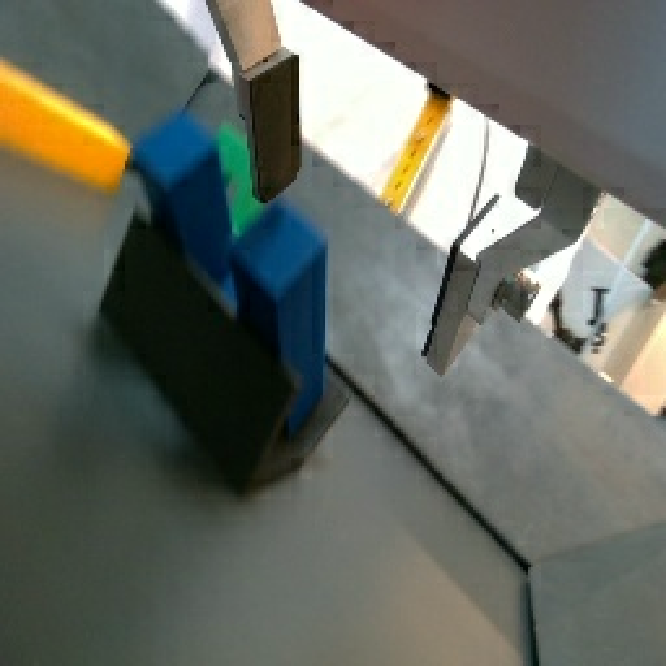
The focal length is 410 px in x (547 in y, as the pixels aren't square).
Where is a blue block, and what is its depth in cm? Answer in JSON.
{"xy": [279, 266], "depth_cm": 16.1}
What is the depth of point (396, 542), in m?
0.242
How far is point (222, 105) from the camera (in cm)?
61.1
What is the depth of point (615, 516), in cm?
36.4
